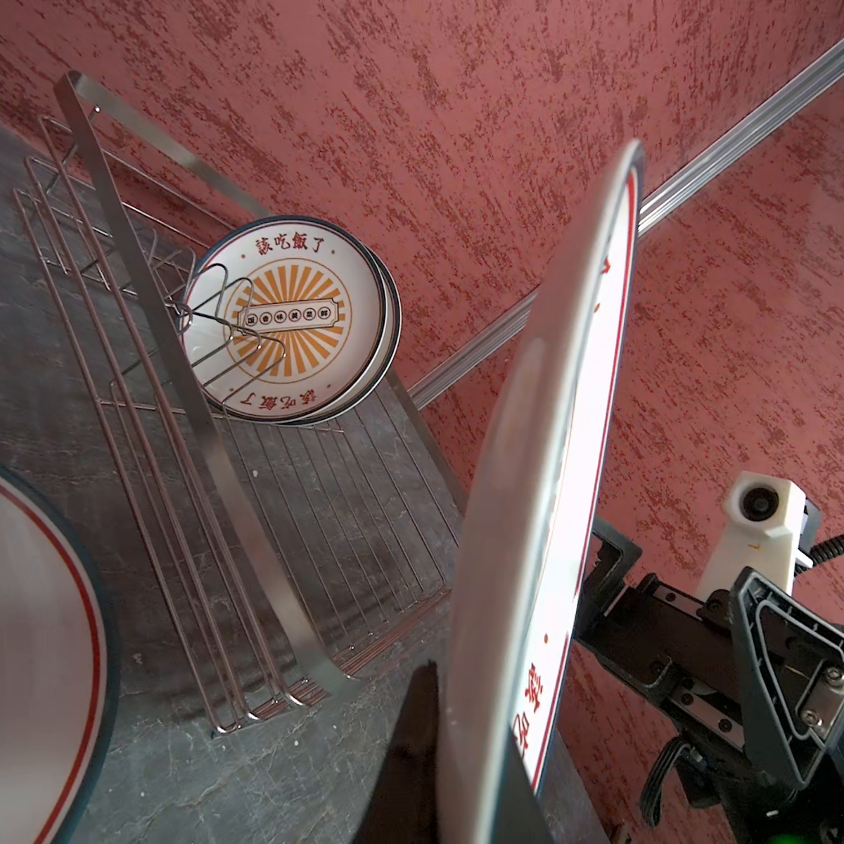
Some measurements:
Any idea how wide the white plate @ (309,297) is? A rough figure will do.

about 17 centimeters

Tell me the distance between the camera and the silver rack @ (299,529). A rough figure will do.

about 43 centimeters

